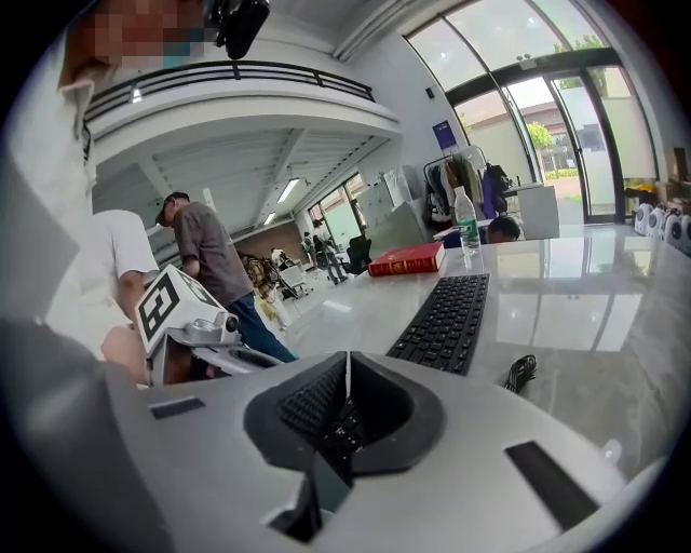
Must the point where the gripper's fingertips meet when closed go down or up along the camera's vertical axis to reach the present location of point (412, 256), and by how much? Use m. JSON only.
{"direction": "up", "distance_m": 0.104}

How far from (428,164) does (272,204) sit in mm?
4026

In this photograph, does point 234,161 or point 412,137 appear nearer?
point 234,161

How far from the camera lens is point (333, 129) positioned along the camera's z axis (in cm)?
191.4

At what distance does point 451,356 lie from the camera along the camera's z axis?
0.610ft

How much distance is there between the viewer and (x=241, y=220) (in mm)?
4330

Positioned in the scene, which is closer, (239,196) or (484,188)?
(484,188)

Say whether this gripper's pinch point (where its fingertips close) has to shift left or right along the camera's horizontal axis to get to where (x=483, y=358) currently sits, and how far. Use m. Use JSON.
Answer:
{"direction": "right", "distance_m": 0.198}

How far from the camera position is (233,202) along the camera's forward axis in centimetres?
323.6

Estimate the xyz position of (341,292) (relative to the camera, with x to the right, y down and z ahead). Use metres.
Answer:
(-0.020, 0.084, 0.644)

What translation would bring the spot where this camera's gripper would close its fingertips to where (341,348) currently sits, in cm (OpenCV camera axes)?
(-0.4, 11.1, 22.0)

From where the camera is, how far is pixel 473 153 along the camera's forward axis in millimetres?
1727

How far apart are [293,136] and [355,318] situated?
107.89 inches

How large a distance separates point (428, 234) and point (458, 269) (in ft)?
8.739

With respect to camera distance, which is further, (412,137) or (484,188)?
(412,137)

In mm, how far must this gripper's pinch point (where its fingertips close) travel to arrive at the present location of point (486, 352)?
228

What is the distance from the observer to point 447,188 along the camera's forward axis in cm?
212.0

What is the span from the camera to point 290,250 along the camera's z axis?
5.060 metres

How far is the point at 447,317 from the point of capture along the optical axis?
0.860 feet

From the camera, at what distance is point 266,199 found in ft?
12.232

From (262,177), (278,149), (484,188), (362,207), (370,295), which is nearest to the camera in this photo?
(370,295)

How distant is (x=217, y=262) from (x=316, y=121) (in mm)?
2099

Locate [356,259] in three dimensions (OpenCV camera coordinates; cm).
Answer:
(19.0, -21.3, 306.0)

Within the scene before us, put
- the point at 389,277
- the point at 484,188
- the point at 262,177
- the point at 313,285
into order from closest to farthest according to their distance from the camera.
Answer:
the point at 389,277 → the point at 484,188 → the point at 262,177 → the point at 313,285

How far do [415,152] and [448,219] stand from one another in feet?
4.725

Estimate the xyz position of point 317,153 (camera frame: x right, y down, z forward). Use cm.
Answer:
(-59.8, -243.4, 294.3)

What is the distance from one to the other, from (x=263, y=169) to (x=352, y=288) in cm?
324.8
